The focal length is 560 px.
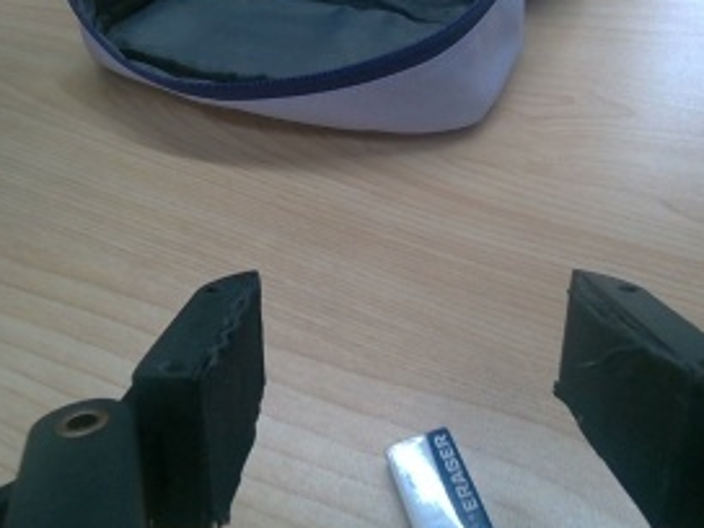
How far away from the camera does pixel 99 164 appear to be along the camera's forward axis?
25.3cm

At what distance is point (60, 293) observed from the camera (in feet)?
0.674

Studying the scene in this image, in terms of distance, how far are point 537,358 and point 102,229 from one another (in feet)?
0.560

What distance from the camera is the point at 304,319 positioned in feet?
0.606

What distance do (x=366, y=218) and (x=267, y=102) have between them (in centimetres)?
6.0

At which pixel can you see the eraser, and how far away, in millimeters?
(454,511), 130 millimeters

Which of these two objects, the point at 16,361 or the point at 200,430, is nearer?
the point at 200,430

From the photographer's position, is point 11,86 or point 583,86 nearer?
point 583,86

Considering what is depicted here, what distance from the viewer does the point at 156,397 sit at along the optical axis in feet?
0.228

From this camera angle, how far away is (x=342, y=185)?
22.4cm

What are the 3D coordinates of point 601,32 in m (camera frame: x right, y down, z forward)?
(0.121, -0.112, 0.272)

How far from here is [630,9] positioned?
0.282 m

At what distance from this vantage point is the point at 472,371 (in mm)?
165

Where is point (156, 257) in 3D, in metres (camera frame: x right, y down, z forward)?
(-0.073, -0.002, 0.211)

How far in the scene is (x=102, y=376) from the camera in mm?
180

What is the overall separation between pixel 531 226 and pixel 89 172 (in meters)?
0.188

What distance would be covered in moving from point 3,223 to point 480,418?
0.672 ft

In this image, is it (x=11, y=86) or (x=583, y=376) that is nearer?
(x=583, y=376)
